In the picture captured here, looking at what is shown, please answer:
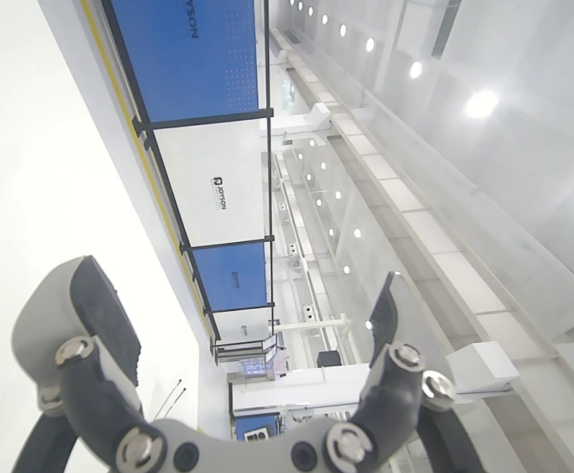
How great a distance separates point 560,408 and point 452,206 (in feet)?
7.855

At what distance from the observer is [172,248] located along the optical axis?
2506 millimetres

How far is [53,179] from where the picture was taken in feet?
0.960

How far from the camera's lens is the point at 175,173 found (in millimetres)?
2248

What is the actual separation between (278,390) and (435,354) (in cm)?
476.2

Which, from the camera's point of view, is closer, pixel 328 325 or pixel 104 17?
pixel 104 17

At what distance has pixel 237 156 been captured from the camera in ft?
7.396

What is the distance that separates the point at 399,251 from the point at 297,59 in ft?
16.690

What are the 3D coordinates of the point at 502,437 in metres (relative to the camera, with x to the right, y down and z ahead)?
(2.460, 2.312, 3.351)

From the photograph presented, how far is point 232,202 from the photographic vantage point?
2.497 meters

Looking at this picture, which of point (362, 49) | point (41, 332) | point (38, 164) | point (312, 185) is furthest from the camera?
point (312, 185)

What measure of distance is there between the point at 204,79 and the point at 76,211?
6.754ft

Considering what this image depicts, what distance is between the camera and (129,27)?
1.816 metres

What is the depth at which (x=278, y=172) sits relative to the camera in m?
6.904

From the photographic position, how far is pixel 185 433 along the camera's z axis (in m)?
0.056

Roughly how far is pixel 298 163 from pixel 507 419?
589.4 centimetres

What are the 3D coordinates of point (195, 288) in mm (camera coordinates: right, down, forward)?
(-1100, 630, 3179)

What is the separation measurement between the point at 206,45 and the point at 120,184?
6.292ft

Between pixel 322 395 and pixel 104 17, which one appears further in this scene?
pixel 322 395

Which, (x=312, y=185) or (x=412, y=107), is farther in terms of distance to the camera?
(x=312, y=185)

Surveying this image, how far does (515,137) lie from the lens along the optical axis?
3.177 m

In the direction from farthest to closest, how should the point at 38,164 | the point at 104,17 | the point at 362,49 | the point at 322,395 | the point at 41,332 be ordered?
the point at 362,49
the point at 322,395
the point at 104,17
the point at 38,164
the point at 41,332

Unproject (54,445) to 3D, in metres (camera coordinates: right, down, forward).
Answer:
(-0.063, 0.057, 0.063)
